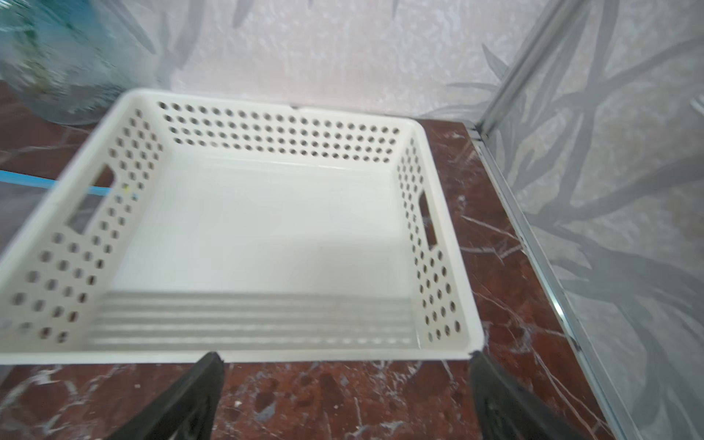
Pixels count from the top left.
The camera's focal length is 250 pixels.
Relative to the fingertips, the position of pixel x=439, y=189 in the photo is higher.
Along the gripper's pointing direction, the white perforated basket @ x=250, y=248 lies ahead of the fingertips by 17.5 centimeters.
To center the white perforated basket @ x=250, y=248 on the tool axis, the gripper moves 10.8 centimeters left and 6.3 centimeters down.
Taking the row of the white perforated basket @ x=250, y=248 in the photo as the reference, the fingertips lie below it.
